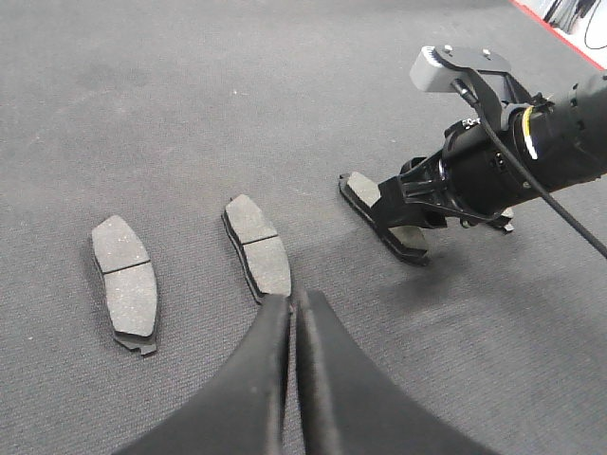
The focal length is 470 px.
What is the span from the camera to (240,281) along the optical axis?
1.160 ft

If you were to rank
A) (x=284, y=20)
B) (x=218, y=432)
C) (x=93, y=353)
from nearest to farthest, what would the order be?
(x=218, y=432) < (x=93, y=353) < (x=284, y=20)

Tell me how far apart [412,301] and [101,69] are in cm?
37.8

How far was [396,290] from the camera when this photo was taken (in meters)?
0.380

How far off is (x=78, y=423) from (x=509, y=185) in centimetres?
30.1

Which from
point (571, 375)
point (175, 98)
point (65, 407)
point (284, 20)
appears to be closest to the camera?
point (65, 407)

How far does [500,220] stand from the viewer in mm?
447

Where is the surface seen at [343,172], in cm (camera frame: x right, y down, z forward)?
(5.0, -3.4, 45.7)

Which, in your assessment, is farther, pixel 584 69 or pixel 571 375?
pixel 584 69

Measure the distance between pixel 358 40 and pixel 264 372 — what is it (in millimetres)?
620

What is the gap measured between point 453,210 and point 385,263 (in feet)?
0.266

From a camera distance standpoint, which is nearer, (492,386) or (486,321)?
(492,386)

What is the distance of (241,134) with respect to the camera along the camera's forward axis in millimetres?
462

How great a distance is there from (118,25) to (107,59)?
71 millimetres

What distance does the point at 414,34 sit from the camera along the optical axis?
26.94 inches

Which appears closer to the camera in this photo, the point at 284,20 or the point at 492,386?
the point at 492,386

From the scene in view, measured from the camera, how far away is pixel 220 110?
0.479m

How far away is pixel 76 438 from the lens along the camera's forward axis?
0.873 ft

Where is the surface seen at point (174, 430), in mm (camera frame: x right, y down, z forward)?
(-16, 30, 63)

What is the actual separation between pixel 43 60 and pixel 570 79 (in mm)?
696

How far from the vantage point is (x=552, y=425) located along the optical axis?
33.5 cm

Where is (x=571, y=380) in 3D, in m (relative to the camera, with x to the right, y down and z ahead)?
(0.214, 0.133, 0.361)

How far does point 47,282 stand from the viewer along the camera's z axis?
320mm
